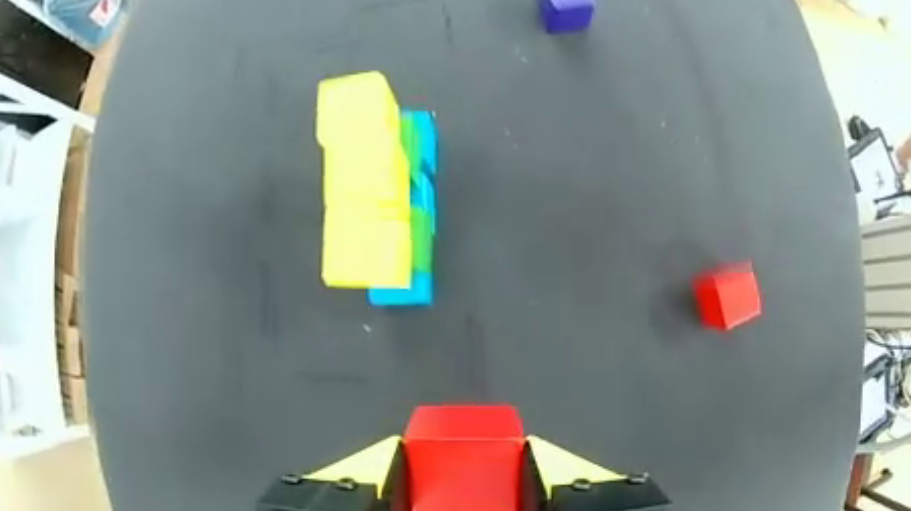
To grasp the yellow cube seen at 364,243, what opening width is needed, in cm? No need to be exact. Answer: Maybe 3 cm.
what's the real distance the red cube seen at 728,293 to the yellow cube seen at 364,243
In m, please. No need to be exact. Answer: Around 0.20 m, point to point.
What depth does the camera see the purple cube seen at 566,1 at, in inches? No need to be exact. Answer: I'd say 9 in.
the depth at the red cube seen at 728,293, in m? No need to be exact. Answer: Roughly 0.21 m.
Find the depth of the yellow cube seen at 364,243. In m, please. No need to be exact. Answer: 0.16 m.
